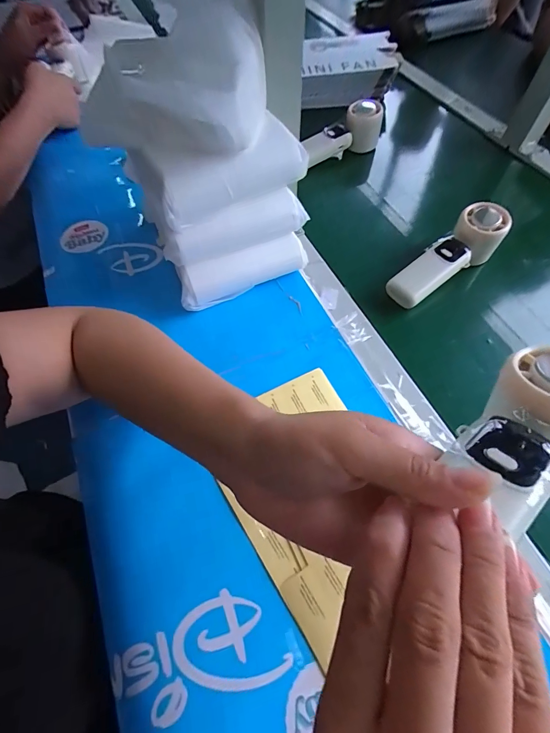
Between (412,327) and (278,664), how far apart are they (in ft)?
1.427

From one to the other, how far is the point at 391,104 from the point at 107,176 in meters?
1.424

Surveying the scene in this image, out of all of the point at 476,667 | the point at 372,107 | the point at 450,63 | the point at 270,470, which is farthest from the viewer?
the point at 450,63

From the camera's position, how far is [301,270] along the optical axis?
414 millimetres

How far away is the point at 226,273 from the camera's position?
382 millimetres

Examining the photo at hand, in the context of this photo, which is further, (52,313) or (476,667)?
(52,313)

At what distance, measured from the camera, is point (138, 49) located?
321 mm

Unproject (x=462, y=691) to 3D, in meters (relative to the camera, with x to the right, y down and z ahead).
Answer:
(0.054, 0.094, 0.097)

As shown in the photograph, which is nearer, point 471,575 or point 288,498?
point 471,575

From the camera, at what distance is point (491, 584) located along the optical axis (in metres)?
0.113

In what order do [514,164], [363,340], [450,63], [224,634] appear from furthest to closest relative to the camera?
[450,63] > [514,164] > [363,340] > [224,634]

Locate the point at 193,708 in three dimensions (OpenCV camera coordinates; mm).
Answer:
(-55, 230, 227)

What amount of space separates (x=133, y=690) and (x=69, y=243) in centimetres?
48.2

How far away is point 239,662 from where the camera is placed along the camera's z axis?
0.238 meters

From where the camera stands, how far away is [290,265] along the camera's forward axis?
40.5cm

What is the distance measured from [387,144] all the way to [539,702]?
1.827 metres

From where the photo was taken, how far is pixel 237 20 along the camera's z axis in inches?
10.20

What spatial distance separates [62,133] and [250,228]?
46.1 centimetres

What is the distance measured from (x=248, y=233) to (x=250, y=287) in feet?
0.204

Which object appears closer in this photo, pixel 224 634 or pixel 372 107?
pixel 224 634

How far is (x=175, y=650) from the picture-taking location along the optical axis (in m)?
0.241

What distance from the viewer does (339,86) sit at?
0.626m

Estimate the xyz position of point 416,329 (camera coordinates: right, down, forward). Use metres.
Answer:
(0.215, -0.057, 0.510)
